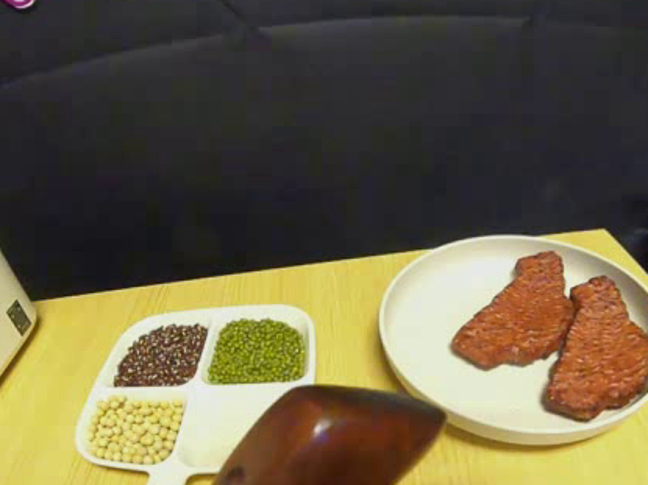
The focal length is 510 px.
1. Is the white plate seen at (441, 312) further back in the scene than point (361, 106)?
Nope
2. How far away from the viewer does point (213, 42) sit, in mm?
Depth: 447 millimetres.
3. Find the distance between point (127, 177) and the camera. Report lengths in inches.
About 19.8 inches.
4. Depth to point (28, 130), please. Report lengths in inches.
Depth: 18.0 inches.
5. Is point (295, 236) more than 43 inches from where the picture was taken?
Nope
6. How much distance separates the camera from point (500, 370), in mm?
The camera is 291 millimetres from point (500, 370).
